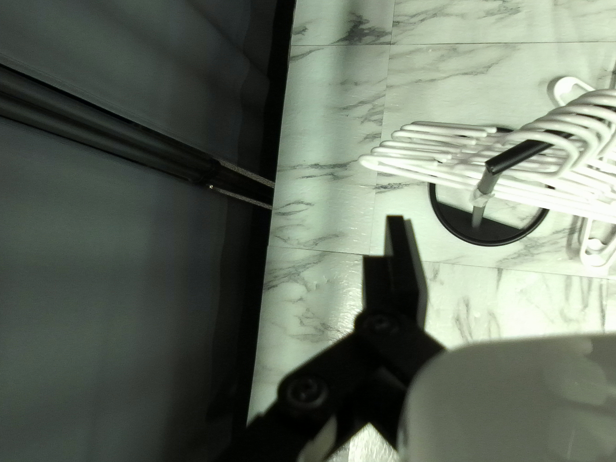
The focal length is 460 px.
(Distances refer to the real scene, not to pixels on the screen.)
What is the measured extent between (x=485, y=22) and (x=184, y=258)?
54.4cm

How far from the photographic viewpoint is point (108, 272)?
57.6 centimetres

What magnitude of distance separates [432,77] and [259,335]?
446mm

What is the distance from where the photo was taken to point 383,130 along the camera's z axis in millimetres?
670

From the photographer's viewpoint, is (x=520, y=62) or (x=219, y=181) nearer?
(x=520, y=62)

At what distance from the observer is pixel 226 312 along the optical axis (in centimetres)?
82.4

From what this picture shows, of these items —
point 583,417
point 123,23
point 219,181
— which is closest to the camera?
point 583,417

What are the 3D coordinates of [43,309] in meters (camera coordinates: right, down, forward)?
(-0.265, 0.080, 0.498)

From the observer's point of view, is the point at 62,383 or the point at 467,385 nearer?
the point at 467,385

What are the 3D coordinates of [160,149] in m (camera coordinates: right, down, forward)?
(-0.189, -0.104, 0.627)

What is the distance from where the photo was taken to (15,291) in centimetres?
47.0

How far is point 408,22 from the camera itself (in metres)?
0.675

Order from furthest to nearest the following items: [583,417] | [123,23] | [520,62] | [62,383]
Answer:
[520,62] > [123,23] > [62,383] > [583,417]

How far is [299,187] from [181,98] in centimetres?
20.3

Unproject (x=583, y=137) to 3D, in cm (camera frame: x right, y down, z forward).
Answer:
(16.2, -5.5, 26.5)

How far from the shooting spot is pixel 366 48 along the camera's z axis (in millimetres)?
692

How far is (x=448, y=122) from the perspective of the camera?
2.103ft

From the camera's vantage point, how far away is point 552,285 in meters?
0.575

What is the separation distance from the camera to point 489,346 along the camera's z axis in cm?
7.9

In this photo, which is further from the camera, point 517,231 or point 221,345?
point 221,345

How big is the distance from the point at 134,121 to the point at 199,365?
38.3cm

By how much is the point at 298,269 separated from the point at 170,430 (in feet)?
0.966

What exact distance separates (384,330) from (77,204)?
1.668ft
